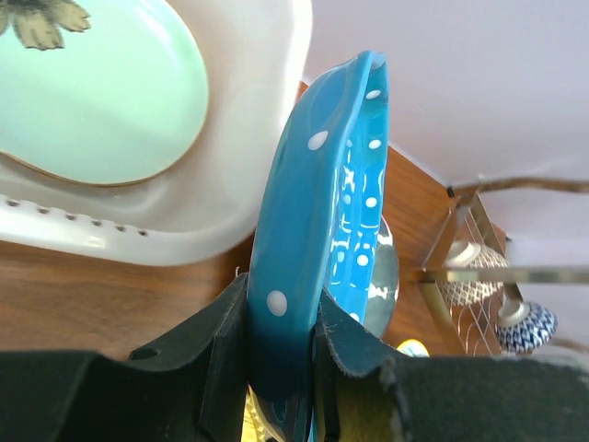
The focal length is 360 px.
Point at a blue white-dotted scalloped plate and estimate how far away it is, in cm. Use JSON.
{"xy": [322, 204], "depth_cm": 9.9}
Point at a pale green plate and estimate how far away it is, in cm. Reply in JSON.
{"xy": [103, 108], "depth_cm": 30.4}
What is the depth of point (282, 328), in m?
0.10
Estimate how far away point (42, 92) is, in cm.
27.8
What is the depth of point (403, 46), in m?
0.40
